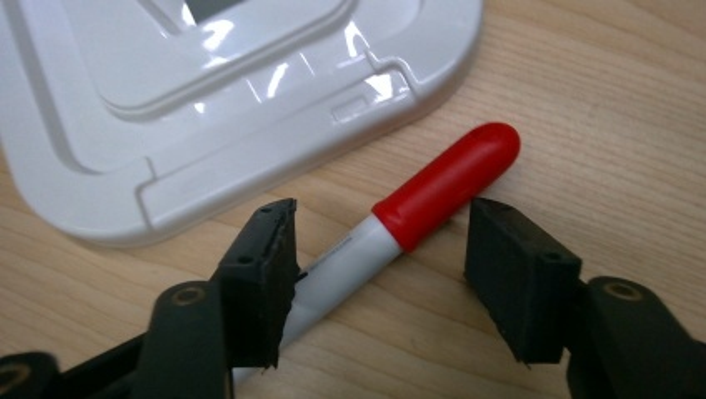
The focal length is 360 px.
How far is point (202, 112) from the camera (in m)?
0.12
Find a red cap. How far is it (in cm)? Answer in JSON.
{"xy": [472, 163], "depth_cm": 10.4}
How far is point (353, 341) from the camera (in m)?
0.11
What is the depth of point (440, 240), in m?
0.11
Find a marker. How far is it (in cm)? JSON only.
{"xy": [408, 215], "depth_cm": 10.1}
